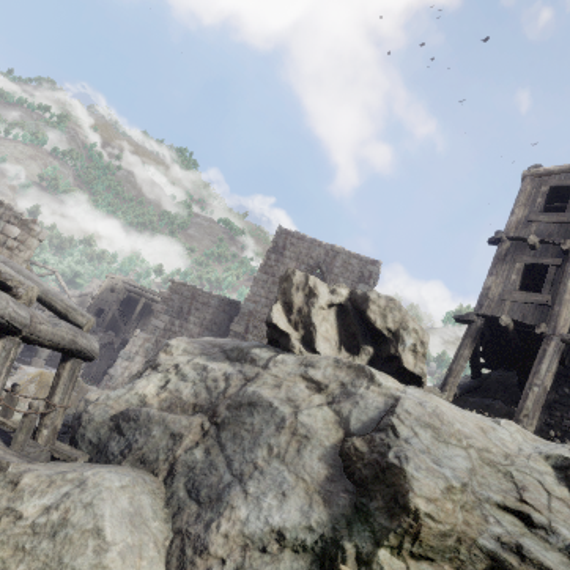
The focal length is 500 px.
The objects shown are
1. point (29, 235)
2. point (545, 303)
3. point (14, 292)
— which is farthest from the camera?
point (29, 235)

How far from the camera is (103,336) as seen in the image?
43569mm

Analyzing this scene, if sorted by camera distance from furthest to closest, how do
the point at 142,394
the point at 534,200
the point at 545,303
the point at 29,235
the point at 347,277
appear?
the point at 347,277 > the point at 29,235 > the point at 534,200 > the point at 545,303 > the point at 142,394

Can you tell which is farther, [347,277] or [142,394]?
[347,277]

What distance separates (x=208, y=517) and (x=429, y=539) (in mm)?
3598

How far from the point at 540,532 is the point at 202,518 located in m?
5.26

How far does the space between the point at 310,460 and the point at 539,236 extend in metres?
10.5

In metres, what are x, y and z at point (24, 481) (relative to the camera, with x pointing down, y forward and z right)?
(3.00, 8.17, -3.86)

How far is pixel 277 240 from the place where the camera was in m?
28.1

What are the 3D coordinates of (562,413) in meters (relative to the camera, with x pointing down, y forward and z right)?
(3.78, 13.58, 8.16)

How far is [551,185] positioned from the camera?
1498 centimetres

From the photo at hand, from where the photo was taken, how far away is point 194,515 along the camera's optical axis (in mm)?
8476

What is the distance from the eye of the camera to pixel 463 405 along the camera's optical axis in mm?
14218

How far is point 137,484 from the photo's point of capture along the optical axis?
873cm

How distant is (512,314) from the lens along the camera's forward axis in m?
13.7

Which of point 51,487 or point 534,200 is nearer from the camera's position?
point 51,487

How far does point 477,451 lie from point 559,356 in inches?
239

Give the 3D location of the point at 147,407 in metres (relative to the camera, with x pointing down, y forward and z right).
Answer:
(2.86, 12.09, -3.07)

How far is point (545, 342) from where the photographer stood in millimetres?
12679

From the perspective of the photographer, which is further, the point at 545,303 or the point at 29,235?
the point at 29,235

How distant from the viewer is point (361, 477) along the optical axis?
7.65 metres

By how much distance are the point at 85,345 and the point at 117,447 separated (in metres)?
2.25

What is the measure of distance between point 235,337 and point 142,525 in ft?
61.1
